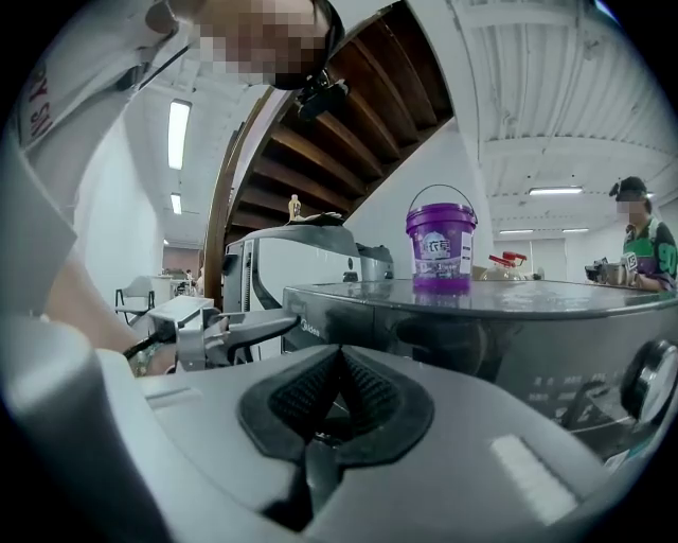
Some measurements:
Tell me how far into the scene the purple bucket at pixel (442, 249) sits, measured from the camera. -> 0.287 m
How far apart, point to point, are point (320, 265) and the purple bucket at pixel (442, 249)? -> 0.388 m
Is point (295, 149) out past 1.9 m from the camera? Yes or no? -> no
Estimate, in the real 3D scene, the distance from point (322, 124) to point (425, 169). -> 1.093 m
what is distance between point (392, 212) and point (295, 149) -> 1.119 m
